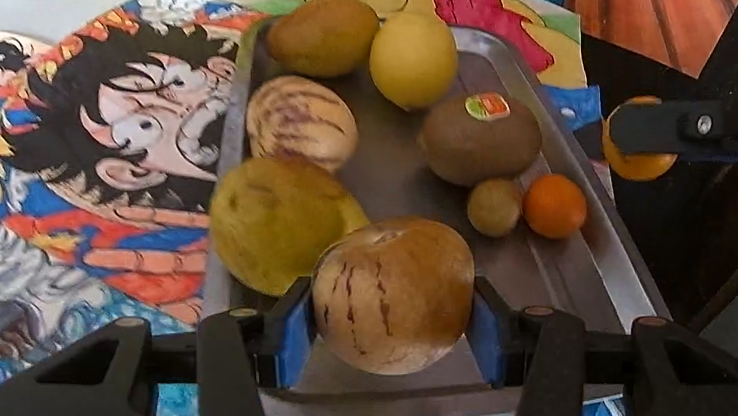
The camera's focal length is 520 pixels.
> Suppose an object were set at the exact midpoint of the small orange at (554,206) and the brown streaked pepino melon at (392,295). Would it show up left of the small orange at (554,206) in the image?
Yes.
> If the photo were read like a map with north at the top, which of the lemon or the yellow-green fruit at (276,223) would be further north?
The lemon.
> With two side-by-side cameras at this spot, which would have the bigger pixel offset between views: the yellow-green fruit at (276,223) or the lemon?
The yellow-green fruit.
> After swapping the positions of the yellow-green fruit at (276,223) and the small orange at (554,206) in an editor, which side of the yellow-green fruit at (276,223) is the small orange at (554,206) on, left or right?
Left.
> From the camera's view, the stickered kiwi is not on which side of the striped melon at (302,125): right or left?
Left.
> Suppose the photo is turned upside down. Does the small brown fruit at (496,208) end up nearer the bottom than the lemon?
No.
